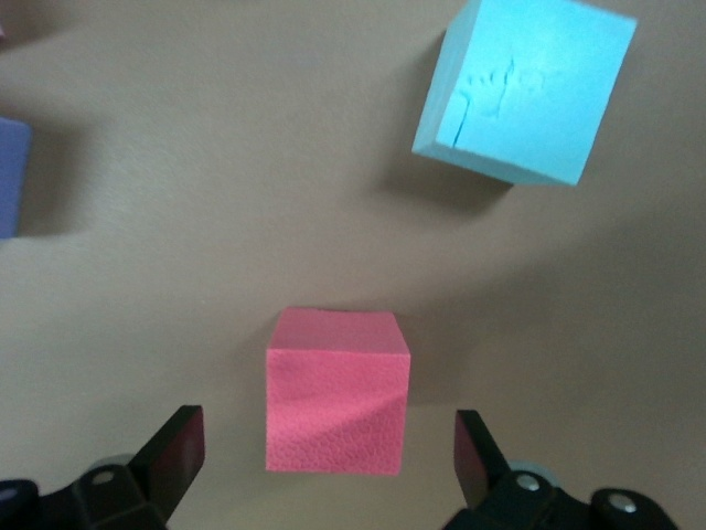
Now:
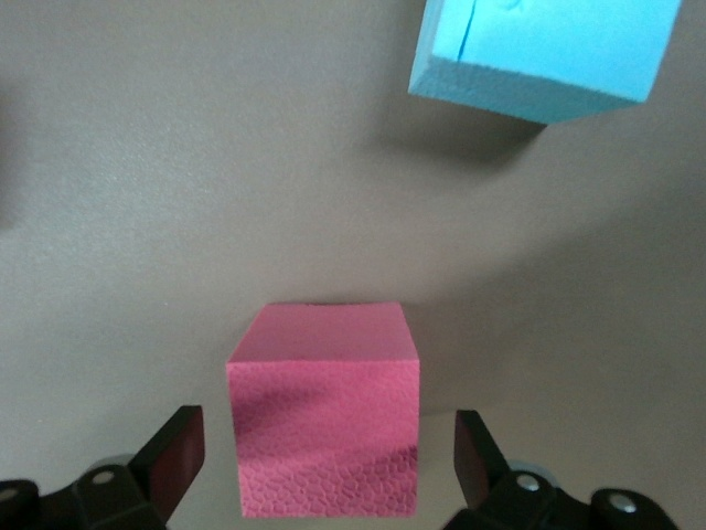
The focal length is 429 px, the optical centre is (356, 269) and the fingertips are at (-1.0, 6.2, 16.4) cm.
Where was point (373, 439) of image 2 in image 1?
[371, 413]
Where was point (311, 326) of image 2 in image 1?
[326, 326]
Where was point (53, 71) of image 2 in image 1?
[132, 112]
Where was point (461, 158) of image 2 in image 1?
[448, 204]
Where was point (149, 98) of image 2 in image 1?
[207, 137]
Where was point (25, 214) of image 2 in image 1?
[91, 225]
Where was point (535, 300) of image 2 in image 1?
[498, 317]
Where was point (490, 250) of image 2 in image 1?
[465, 276]
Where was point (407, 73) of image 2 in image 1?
[411, 137]
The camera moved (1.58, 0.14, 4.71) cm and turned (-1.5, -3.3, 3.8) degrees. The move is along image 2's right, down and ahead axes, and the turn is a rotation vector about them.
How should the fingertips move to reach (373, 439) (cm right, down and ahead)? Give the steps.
Match in image 1: (371, 413)
Lens distortion: small
Without the rotation = (371, 413) rotated by (1.5, 3.3, -3.8) degrees = (405, 399)
Parallax in y = 399 - 439 = -40 px
Pixels from centre = 399 - 269 = 130 px
Depth = (focal length * move down - pixels from centre * move ahead) / parallax = (429 * 0.14 - 130 * 4.71) / (-40) = (60.06 - 612.3) / (-40) = -552.24 / (-40) = 13.8 cm
Right of the camera = (x - centre x) * depth / focal length = (373 - 356) * 13.8 / 429 = 0.5 cm
Down from the camera = (y - centre y) * depth / focal length = (439 - 269) * 13.8 / 429 = 5.5 cm
Offset = (right, down, depth) - fingertips = (0.5, 5.5, 13.8) - (-1.0, 6.2, 16.4) = (1.5, -0.7, -2.6) cm
Between the fingers? maybe
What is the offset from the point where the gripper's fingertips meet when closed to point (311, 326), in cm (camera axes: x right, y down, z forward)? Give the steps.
Match in image 1: (326, 326)
Lens distortion: small
Without the rotation = (326, 326) rotated by (1.5, 3.3, -3.8) degrees = (354, 316)
Parallax in x = 354 - 311 = 43 px
Pixels from centre = 354 - 356 = -2 px
Depth = (focal length * move right - pixels from centre * move ahead) / parallax = (429 * 1.58 - (-2) * 4.71) / 43 = (677.82 - (-9.42)) / 43 = 687.24 / 43 = 16.0 cm
Right of the camera = (x - centre x) * depth / focal length = (311 - 356) * 16.0 / 429 = -1.7 cm
Down from the camera = (y - centre y) * depth / focal length = (326 - 269) * 16.0 / 429 = 2.1 cm
Offset = (right, down, depth) - fingertips = (-1.7, 2.1, 16.0) - (-1.0, 6.2, 16.4) = (-0.7, -4.1, -0.4) cm
Between the fingers? no
